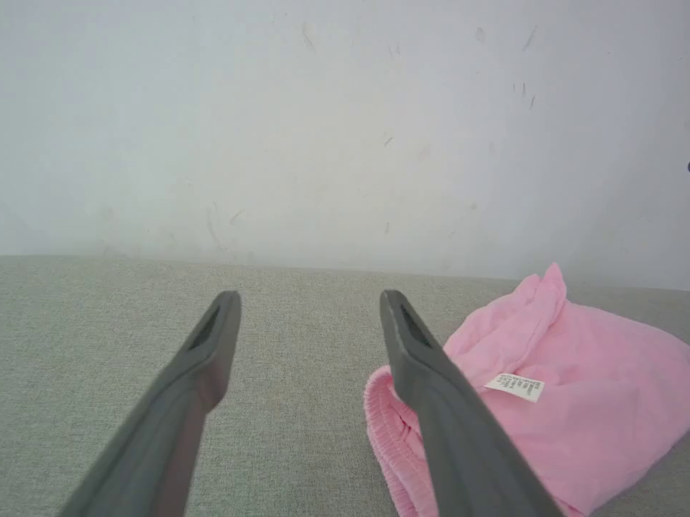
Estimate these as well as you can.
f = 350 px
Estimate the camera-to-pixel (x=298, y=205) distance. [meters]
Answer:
0.518 m
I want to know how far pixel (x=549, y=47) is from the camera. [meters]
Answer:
0.443 m
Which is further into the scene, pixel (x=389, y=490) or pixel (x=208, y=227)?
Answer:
Pixel (x=208, y=227)
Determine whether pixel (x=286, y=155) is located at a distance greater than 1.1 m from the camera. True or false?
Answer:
False
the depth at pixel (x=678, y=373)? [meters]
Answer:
0.264 m
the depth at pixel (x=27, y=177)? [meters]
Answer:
0.446 m
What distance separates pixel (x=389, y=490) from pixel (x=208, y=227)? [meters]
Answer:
0.440 m
